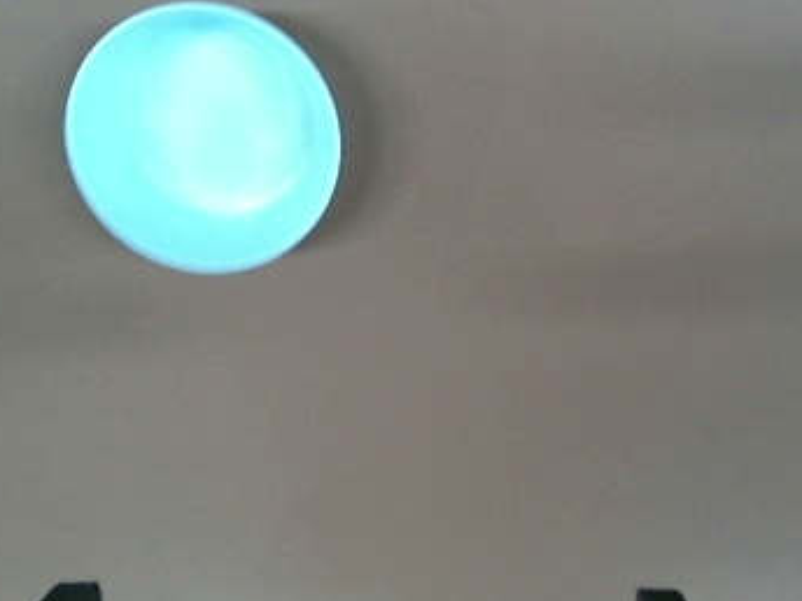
<question>Tell me how far into the scene the blue bowl sits, measured from the camera. Give it in mm.</question>
<answer>approx. 435 mm</answer>
<question>The blue bowl — how wide is it in reality? Give it in mm.</question>
<answer>approx. 121 mm</answer>
